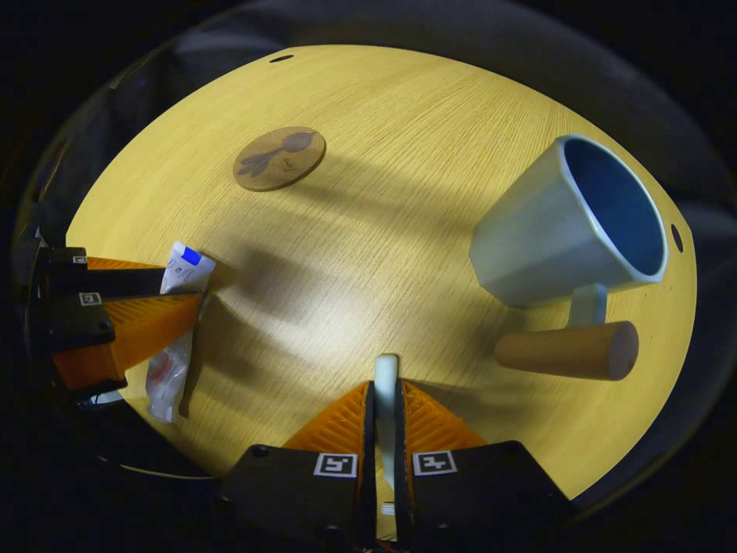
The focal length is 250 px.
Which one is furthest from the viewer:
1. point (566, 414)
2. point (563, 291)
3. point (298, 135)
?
point (298, 135)

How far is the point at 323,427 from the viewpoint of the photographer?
81 millimetres

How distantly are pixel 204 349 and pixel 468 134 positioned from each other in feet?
0.959

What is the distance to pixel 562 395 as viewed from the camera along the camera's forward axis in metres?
0.117

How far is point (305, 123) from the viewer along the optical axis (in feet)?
0.608

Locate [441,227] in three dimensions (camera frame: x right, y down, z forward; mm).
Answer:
(46, -36, 151)

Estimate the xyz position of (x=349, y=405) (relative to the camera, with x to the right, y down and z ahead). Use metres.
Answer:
(-0.010, 0.067, 0.099)

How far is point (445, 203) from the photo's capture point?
156 millimetres

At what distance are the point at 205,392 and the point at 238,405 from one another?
1.21 inches

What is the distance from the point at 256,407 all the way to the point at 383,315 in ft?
0.361

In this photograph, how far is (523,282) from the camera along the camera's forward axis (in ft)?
0.319

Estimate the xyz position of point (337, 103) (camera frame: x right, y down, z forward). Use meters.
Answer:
(-0.036, -0.205, 0.195)

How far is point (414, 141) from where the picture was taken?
17.3 cm

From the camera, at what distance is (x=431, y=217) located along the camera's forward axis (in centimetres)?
15.3

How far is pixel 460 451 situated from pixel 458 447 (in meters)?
0.011

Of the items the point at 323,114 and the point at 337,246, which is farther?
the point at 323,114

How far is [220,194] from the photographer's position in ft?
0.550

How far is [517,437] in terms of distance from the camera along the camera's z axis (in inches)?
4.39

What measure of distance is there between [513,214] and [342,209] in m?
0.106

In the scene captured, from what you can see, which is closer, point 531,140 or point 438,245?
point 438,245

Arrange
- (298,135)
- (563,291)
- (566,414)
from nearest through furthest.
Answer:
(563,291)
(566,414)
(298,135)

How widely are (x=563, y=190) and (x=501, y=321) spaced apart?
0.106 metres

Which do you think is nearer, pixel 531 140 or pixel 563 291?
pixel 563 291
